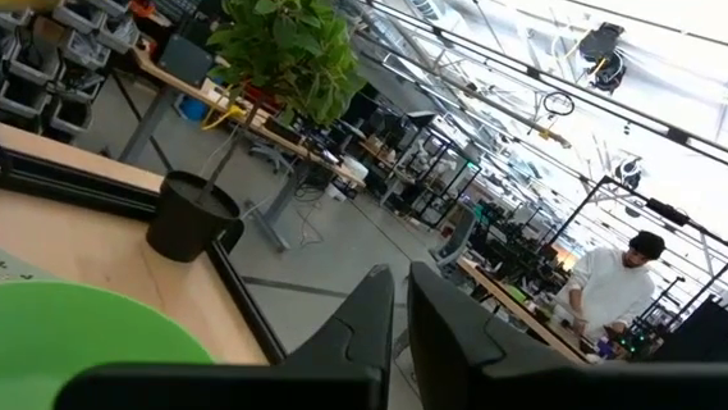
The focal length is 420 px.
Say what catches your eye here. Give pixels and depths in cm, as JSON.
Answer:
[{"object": "black pot", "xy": [193, 219], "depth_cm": 56.2}]

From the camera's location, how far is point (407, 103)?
5207mm

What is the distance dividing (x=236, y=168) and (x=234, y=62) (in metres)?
3.513

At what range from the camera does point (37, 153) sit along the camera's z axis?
581 millimetres

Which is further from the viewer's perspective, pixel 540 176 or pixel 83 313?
pixel 540 176

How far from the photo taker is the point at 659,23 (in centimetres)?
326.0

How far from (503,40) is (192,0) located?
3602 millimetres

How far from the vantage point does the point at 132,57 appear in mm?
1937

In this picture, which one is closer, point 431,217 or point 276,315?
point 276,315

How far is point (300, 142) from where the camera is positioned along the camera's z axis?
2.740m

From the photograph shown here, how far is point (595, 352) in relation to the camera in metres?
2.381

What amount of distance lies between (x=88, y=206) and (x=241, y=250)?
216.6 centimetres

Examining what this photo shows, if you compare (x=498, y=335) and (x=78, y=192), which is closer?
(x=498, y=335)

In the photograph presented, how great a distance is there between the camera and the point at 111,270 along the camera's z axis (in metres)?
0.491

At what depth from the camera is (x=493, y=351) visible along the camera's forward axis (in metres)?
0.061

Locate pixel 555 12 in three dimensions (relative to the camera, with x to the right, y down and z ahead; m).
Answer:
(1.806, -1.813, 3.889)

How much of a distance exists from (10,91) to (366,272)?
288.1 centimetres

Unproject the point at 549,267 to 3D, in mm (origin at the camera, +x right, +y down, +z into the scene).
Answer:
(1343, 450, 2991)
